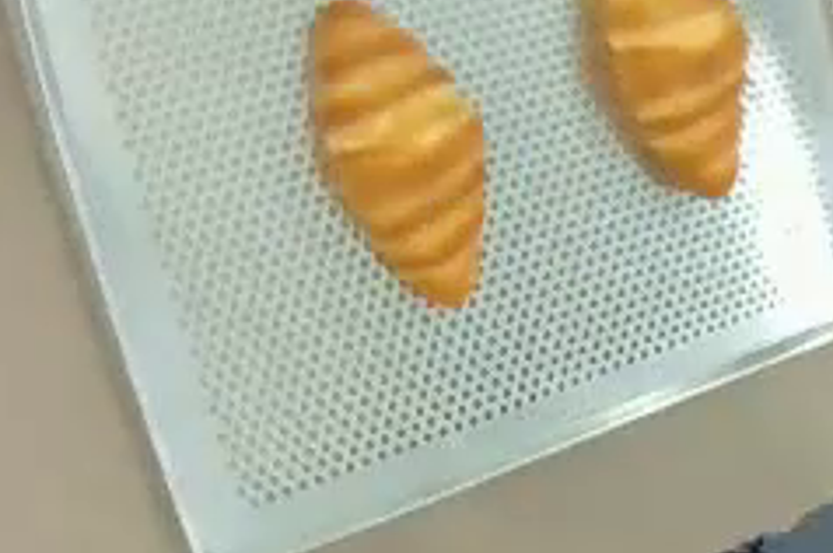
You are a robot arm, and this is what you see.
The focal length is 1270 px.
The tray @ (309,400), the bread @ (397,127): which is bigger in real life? the tray
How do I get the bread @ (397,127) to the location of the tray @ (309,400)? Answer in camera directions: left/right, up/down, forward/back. left: 4.8 cm; down: 12.2 cm; forward: 4.1 cm
